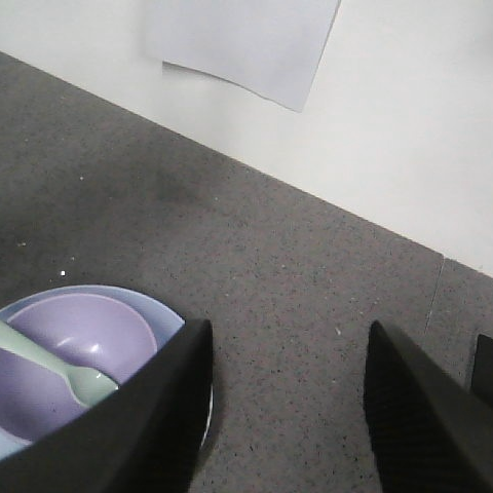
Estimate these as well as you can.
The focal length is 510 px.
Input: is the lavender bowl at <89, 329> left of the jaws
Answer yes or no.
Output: yes
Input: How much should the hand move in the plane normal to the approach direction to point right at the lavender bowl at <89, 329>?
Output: left: 7.3 inches, then down: 7.2 inches
